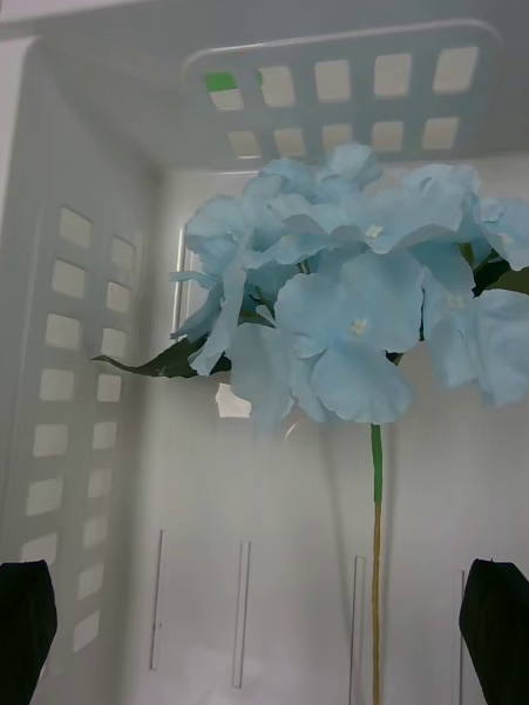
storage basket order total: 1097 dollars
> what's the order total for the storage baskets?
1097 dollars
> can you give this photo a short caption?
artificial hydrangea in a plastic basket
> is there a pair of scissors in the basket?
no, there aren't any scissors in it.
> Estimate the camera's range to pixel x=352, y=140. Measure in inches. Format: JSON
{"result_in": 9.4}
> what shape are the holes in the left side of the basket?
rounded rectangles
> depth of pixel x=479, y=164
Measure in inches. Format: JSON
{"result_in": 9.4}
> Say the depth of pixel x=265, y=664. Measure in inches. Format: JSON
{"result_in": 9.4}
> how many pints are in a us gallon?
8 pints
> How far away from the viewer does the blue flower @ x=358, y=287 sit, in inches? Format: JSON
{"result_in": 6.0}
